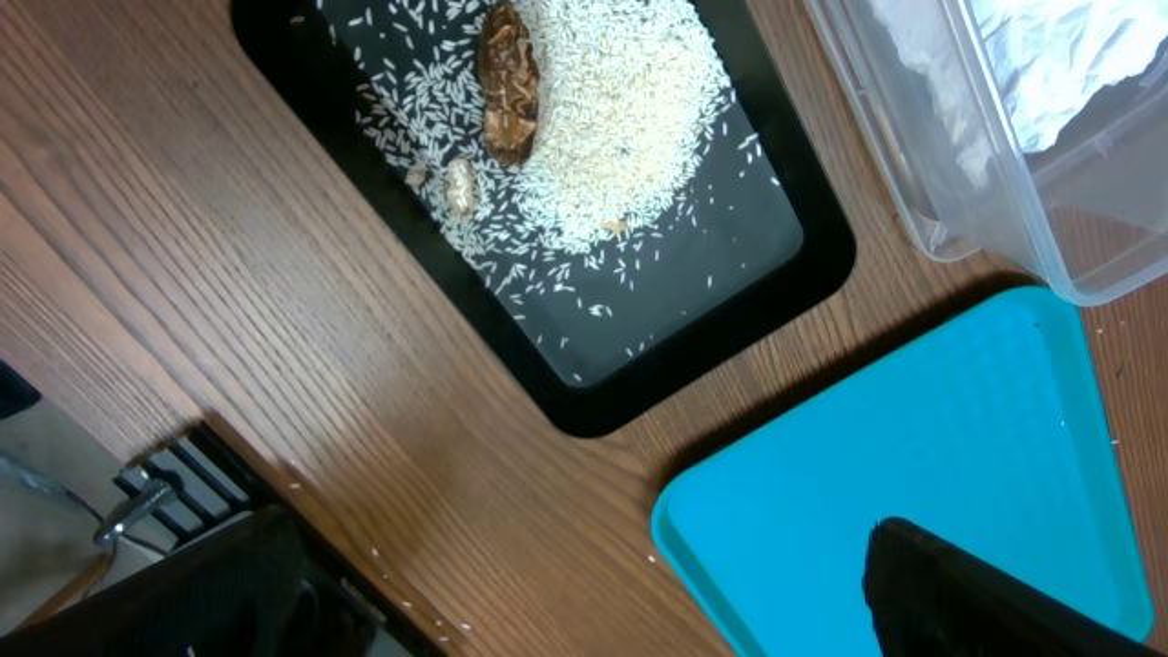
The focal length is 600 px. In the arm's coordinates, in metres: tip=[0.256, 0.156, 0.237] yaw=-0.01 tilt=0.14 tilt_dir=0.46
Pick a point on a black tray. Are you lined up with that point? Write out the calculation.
Black tray: pixel (772, 247)
Where the gripper would land: (527, 222)
Offset right in the image: about 0.138 m
Offset up in the image: about -0.016 m
Image right, in the arm's axes = (cos(yaw), sin(yaw)) = (cos(-0.01), sin(-0.01)) = (1.000, -0.010)
Image up, in the arm's axes = (-sin(yaw), cos(yaw)) = (0.010, 1.000)
Move = offset right * image right + offset up * image up = 0.138 * (1.000, -0.010) + (-0.016) * (0.010, 1.000) = (0.138, -0.017) m
Goal = tip + move = (0.256, 0.156) + (0.138, -0.017) = (0.394, 0.139) m
Length of the move = sqrt(0.138^2 + (-0.017)^2) = 0.139 m
Lined up (within 0.02 m)? 0.139 >= 0.02, so no
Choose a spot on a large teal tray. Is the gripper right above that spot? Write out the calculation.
Large teal tray: pixel (955, 440)
Where the gripper would land: (527, 222)
Offset right in the image: about 0.293 m
Offset up in the image: about -0.156 m
Image right, in the arm's axes = (cos(yaw), sin(yaw)) = (cos(-0.01), sin(-0.01)) = (1.000, -0.010)
Image up, in the arm's axes = (-sin(yaw), cos(yaw)) = (0.010, 1.000)
Move = offset right * image right + offset up * image up = 0.293 * (1.000, -0.010) + (-0.156) * (0.010, 1.000) = (0.291, -0.159) m
Goal = tip + move = (0.256, 0.156) + (0.291, -0.159) = (0.547, -0.003) m
Length of the move = sqrt(0.291^2 + (-0.159)^2) = 0.332 m
Lined up (within 0.02 m)? 0.332 >= 0.02, so no
